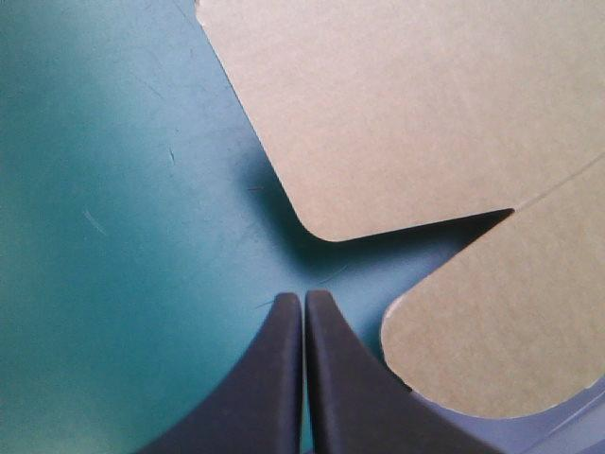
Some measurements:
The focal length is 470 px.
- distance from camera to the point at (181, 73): 0.289 m.
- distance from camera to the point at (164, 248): 0.251 m.
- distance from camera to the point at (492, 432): 0.226 m.
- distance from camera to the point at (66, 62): 0.288 m.
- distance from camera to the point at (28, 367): 0.228 m.
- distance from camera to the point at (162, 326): 0.237 m.
